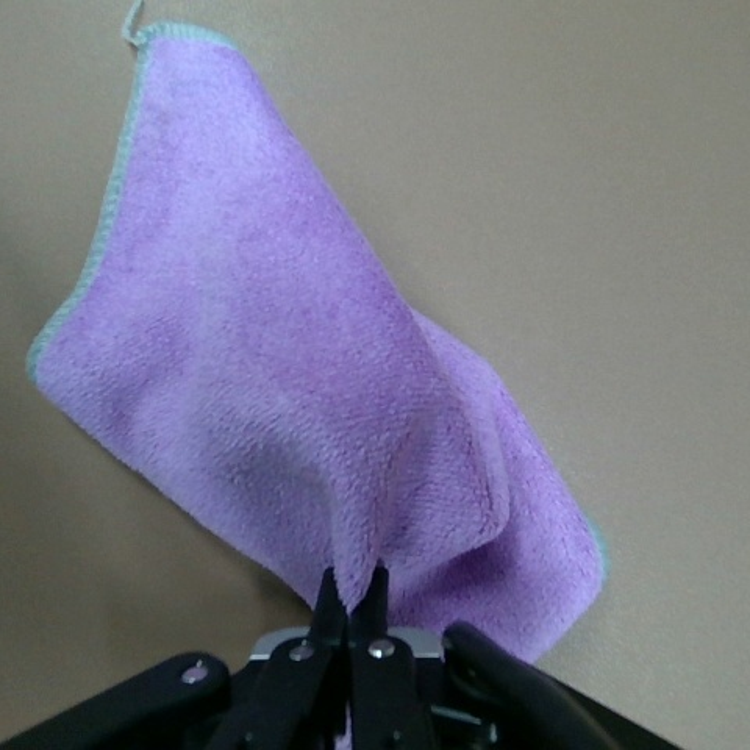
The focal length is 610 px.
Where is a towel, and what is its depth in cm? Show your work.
Location: (236, 344)
Edges: (158, 487), (399, 295)
Apparent size = √((399 − 158)² + (487 − 295)²) = 308 px
Physical size ≈ 9.2 cm
Depth = focal length × physical size / apparent size = 610 × 9.2 / 308 = 18.2 cm
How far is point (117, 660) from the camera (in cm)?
18.3
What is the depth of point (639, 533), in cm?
18.8
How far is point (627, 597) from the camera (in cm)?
18.5
